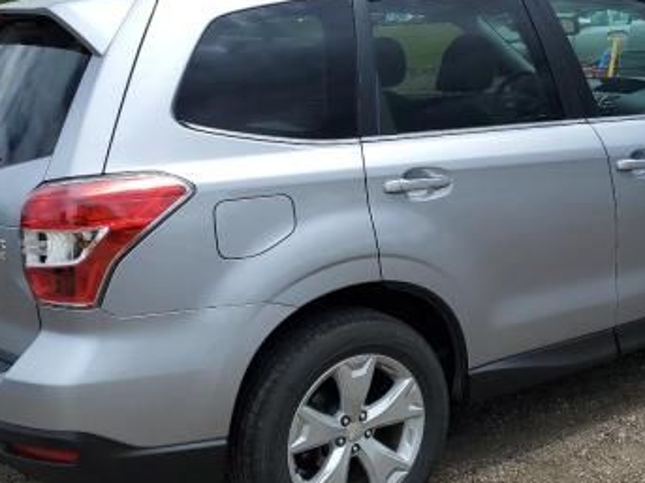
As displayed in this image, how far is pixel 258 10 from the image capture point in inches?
129

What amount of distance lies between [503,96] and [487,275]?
664 mm

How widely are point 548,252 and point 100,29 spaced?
1699 millimetres

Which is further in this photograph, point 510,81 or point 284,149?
point 510,81

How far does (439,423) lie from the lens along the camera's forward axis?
11.5 feet

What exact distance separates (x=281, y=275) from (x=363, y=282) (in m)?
0.30

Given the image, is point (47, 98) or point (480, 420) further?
point (480, 420)

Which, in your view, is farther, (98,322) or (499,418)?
(499,418)

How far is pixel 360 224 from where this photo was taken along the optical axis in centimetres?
320

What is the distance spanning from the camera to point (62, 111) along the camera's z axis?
3.09m

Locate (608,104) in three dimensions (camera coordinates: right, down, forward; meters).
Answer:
(1.11, -0.53, 3.92)

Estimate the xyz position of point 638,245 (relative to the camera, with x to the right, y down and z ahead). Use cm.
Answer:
(122, 2, 391)

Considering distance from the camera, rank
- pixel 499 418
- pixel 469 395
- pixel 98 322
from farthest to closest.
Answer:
1. pixel 499 418
2. pixel 469 395
3. pixel 98 322

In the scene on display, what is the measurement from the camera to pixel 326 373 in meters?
3.20

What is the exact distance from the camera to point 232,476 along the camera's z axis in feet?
10.6

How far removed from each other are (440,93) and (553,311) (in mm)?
902

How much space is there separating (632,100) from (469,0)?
834 millimetres

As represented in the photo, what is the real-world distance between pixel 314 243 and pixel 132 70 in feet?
2.40

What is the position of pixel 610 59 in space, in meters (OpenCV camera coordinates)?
(1.16, -0.74, 4.06)

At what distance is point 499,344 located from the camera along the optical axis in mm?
3630

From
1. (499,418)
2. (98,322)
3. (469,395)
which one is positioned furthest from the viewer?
(499,418)

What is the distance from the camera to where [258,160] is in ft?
10.1

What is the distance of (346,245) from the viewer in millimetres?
3164
